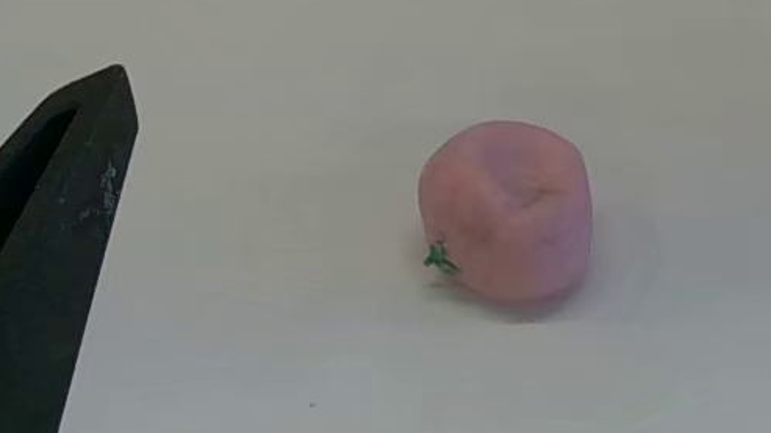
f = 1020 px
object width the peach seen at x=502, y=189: 6 cm
